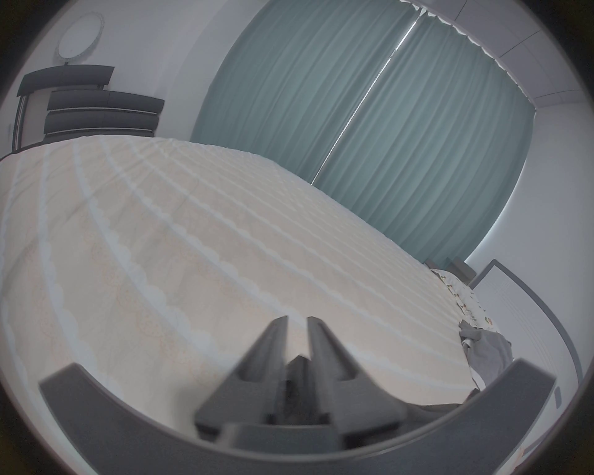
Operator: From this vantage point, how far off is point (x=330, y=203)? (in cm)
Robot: about 84.1 cm
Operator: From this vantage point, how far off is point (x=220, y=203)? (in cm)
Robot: about 27.5 cm
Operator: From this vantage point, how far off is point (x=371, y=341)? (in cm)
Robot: about 18.3 cm
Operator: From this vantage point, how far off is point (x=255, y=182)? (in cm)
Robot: about 47.7 cm
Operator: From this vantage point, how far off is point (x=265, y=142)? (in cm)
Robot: about 138.6 cm
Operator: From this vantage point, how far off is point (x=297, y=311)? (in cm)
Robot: about 17.3 cm
